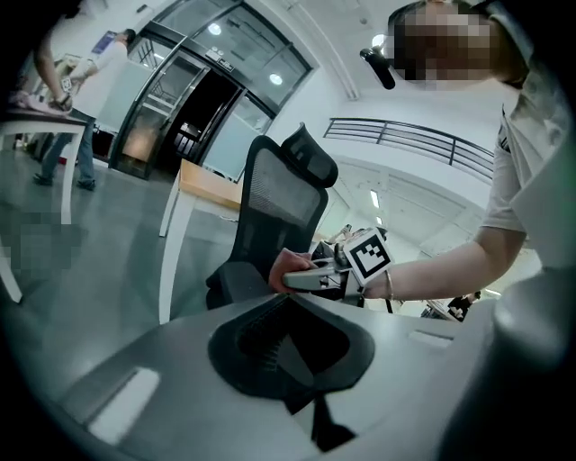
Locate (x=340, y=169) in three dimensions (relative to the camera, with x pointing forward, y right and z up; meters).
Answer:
(3.994, 1.685, 1.886)

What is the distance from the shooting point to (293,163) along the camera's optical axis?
506 mm

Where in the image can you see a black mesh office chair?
(279,207)

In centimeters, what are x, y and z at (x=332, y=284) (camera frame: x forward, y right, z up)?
(21.0, 7.4, -9.3)

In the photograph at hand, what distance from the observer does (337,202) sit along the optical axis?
18.284 ft

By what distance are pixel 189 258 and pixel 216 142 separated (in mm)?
2430

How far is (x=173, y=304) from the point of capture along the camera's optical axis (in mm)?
597

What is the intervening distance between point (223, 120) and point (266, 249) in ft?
9.658

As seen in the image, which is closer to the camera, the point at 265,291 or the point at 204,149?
the point at 265,291

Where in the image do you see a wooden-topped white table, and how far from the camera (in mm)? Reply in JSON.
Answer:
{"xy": [194, 189], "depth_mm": 338}

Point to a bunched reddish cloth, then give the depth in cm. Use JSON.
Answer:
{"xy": [288, 266], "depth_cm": 24.7}

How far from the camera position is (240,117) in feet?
7.561

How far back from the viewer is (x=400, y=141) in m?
2.041

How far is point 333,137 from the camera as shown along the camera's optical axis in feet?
10.283

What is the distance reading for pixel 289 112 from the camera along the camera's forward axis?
2.519 metres

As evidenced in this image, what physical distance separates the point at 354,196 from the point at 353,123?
317.0 cm

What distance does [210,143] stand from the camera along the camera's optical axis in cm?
219.6

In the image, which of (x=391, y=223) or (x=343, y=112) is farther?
(x=391, y=223)

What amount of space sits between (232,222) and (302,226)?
212.3 centimetres

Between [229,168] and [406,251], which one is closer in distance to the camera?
[229,168]
